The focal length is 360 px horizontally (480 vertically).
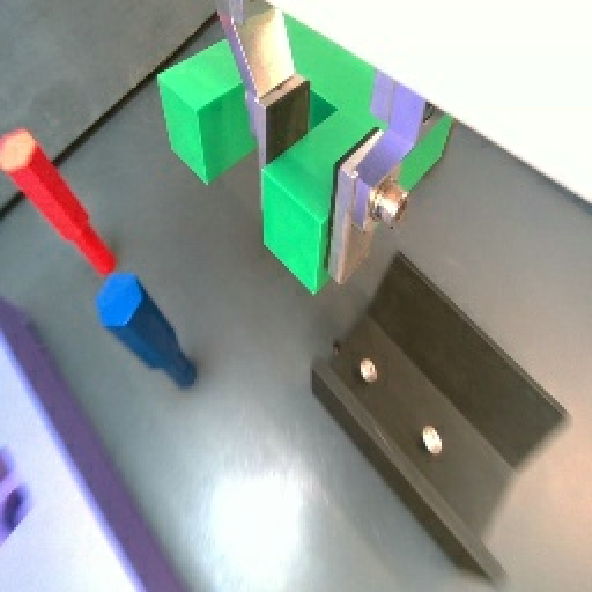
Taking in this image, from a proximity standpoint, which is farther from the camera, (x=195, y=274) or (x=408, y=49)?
(x=195, y=274)

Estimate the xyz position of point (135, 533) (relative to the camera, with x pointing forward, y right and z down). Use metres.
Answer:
(0.205, -0.088, 0.100)

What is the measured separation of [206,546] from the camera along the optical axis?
224mm

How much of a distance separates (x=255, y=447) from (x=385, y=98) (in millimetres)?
189

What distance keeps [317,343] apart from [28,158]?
0.195 metres

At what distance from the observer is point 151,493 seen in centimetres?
23.5

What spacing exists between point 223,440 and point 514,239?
247mm

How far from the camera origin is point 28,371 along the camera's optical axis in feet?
0.723

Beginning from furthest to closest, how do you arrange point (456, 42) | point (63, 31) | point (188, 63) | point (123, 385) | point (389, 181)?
point (63, 31)
point (123, 385)
point (188, 63)
point (389, 181)
point (456, 42)

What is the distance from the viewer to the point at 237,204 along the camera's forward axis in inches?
11.93

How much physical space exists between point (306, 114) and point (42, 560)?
8.00 inches

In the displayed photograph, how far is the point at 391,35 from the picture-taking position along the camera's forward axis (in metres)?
0.073

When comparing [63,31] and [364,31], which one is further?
[63,31]

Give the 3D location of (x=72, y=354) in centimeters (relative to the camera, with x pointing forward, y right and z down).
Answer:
(26.9, -16.2, 3.2)

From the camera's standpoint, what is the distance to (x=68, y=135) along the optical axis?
323 millimetres

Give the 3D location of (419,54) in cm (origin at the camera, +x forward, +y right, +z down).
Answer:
(7.1, 2.6, -3.6)

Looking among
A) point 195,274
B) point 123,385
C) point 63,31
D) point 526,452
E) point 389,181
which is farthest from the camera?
point 63,31

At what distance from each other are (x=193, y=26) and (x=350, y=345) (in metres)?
0.291

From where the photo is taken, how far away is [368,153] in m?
0.115

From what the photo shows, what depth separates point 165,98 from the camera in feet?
0.580

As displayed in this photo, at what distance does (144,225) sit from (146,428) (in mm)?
127

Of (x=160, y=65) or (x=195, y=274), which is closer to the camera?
(x=195, y=274)

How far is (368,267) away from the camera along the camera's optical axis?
0.914ft
